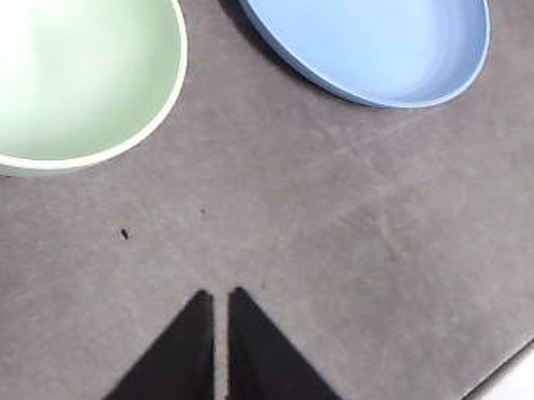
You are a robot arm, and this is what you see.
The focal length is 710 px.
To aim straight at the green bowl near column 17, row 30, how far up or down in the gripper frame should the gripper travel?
Up 0.1 cm
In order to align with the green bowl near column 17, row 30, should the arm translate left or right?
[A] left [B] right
[A] left
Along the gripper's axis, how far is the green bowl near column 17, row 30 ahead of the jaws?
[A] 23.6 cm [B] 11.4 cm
[A] 23.6 cm
